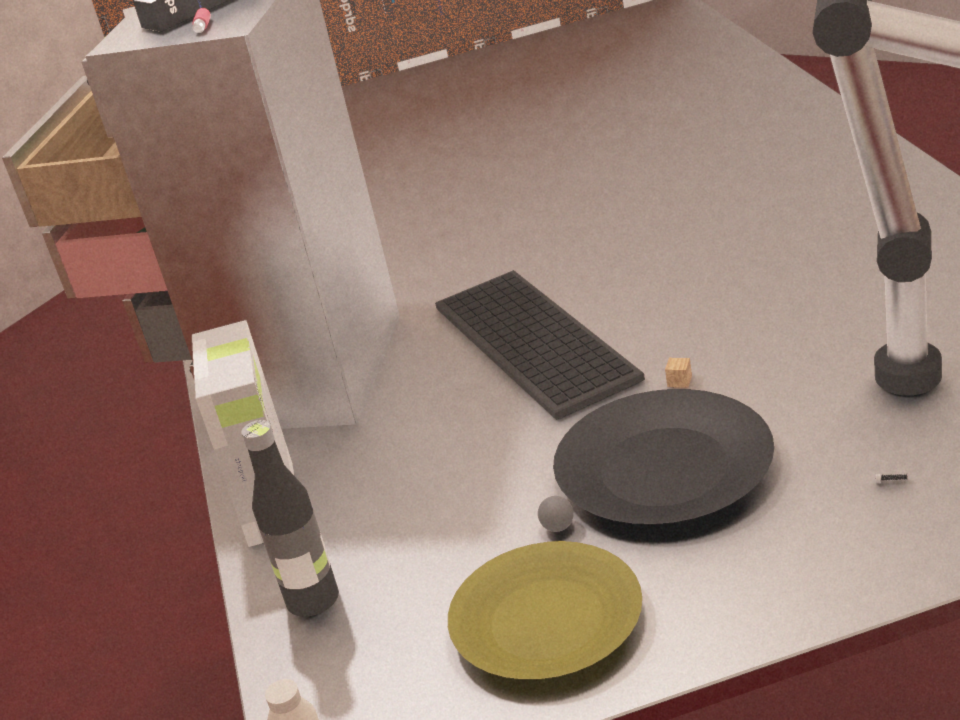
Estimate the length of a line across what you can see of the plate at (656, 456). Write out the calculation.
Actual size ≈ 25.0 cm
Endpoints: (554, 456), (772, 456)
Size in pixels = 772 − 554 = 218 px
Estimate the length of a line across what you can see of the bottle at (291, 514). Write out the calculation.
Actual size ≈ 5.9 cm
Endpoints: (258, 526), (312, 508)
Size in pixels = √((312 − 258)² + (526 − 508)²) = 57 px
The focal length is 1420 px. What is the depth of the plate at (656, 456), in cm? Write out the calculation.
Distance = focal length × actual size ÷ size in pixels = 1420 × 25.0 ÷ 218 = 162.8 cm
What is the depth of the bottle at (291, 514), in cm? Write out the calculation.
Distance = focal length × actual size ÷ size in pixels = 1420 × 5.9 ÷ 57 = 147.0 cm
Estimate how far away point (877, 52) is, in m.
4.21
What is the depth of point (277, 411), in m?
1.84
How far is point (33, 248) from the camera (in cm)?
384.3
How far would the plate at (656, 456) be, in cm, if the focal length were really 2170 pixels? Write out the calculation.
Distance = focal length × actual size ÷ size in pixels = 2170 × 25.0 ÷ 218 = 248.9 cm
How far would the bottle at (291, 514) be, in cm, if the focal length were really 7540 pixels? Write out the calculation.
Distance = focal length × actual size ÷ size in pixels = 7540 × 5.9 ÷ 57 = 780.5 cm
